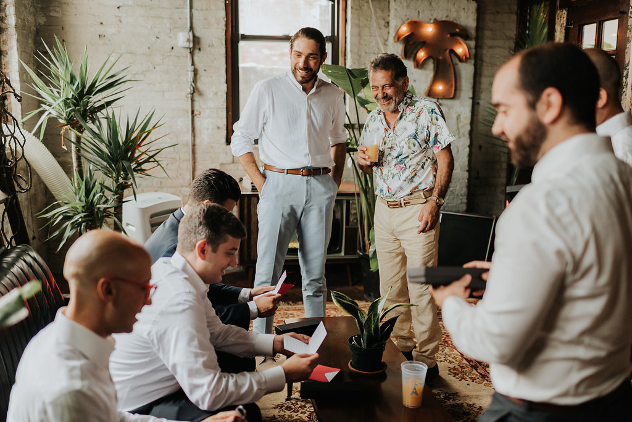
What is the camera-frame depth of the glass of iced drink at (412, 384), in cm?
178.1
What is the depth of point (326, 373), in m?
1.936
